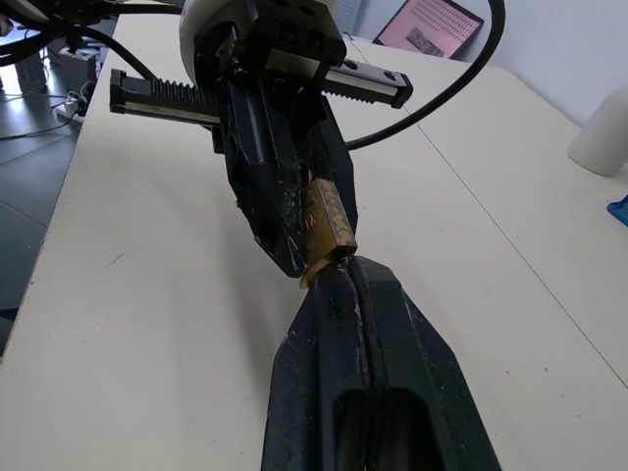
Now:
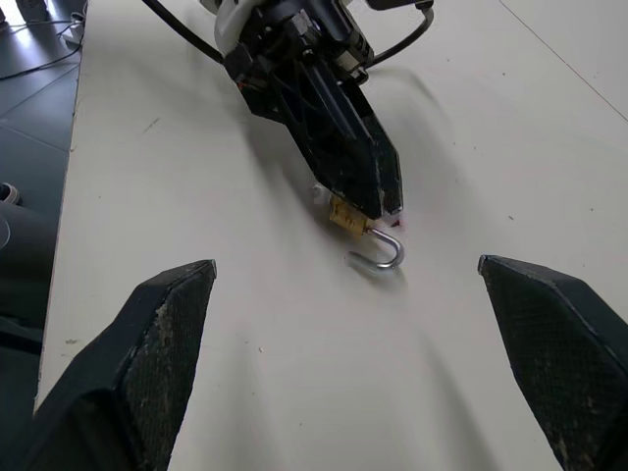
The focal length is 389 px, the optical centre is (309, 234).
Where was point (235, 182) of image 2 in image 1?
[205, 314]
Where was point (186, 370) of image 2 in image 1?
on the gripper
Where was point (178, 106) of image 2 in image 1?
[160, 231]
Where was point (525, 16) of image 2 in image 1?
[474, 169]
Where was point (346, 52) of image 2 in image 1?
moved
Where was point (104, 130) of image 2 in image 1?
[86, 250]
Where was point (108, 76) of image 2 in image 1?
[98, 195]
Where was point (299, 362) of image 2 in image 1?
out of view
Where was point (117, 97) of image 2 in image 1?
[103, 217]
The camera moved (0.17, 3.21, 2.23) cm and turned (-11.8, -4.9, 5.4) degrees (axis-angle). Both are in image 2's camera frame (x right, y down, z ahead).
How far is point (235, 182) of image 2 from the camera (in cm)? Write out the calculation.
Match in image 1: (205, 314)
Lens distortion: small
Without the rotation = (205, 314) rotated by (11.8, 4.9, -5.4) degrees = (246, 240)
Parallax in y = 240 − 182 = 58 px
Pixels from centre = 240 − 234 = 6 px
Depth = (focal length × move down − pixels from centre × move ahead) ÷ parallax = (389 × 3.21 − 6 × 2.23) ÷ 58 = (1248.69 − 13.38) ÷ 58 = 1235.31 ÷ 58 = 21.3 cm
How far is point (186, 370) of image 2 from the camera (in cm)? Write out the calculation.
Match in image 1: it moves with the camera, so can't triangulate
Depth ≈ 8.2 cm
